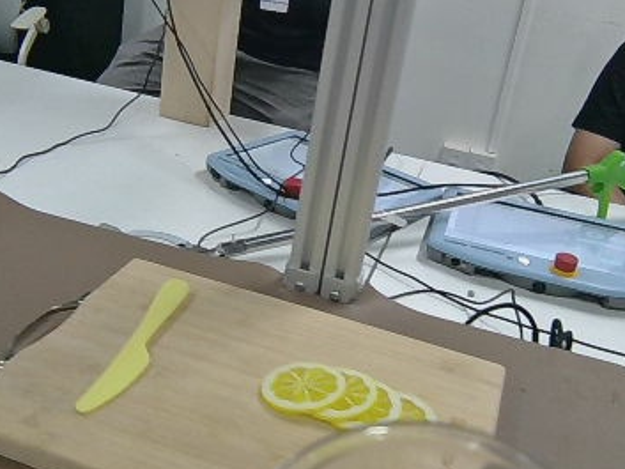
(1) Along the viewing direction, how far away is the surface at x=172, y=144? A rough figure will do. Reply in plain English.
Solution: 130 cm from the camera.
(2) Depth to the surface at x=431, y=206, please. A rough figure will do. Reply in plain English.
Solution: Looks like 109 cm.
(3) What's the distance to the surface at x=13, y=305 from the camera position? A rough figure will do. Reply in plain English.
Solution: It's about 66 cm away.
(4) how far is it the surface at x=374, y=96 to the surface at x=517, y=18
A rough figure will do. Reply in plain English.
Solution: Around 195 cm, point to point.
